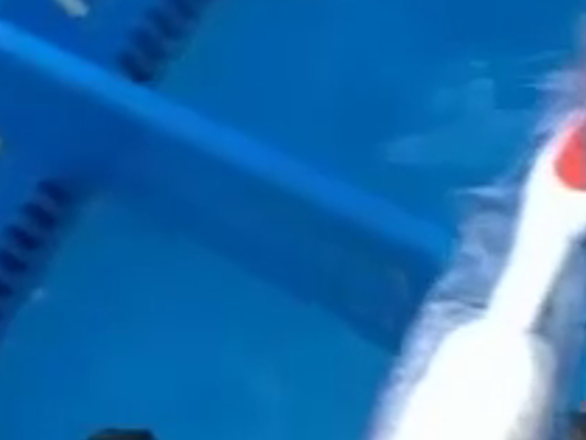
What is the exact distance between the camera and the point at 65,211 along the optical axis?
236 mm

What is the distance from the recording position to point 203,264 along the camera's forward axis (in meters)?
0.224

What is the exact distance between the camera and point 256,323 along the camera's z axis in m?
0.214

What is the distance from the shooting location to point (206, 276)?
22.3cm

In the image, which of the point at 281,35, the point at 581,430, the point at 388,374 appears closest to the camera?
the point at 581,430

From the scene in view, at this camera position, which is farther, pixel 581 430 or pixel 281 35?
pixel 281 35

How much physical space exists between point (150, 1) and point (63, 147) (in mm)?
44

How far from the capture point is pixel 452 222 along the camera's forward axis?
0.208m

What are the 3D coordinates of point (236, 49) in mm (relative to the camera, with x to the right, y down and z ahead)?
(-15, -45, 244)

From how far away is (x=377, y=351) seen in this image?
20.2 cm

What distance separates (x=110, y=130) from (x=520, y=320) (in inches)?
4.23

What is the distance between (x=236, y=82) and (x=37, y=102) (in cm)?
5.5

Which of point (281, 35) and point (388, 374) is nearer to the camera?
point (388, 374)

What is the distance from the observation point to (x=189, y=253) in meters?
0.227

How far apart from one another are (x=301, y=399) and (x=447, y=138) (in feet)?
0.230

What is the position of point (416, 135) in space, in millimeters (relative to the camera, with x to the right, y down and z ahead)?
(29, -20, 220)

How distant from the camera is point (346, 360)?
204 millimetres

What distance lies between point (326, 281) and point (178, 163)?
0.042m

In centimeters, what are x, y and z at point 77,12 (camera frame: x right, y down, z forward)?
(-5.2, -4.9, 21.9)

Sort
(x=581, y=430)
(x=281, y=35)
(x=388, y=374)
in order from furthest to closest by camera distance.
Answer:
(x=281, y=35), (x=388, y=374), (x=581, y=430)

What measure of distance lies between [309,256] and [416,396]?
0.266 feet

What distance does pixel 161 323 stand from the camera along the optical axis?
0.222 metres
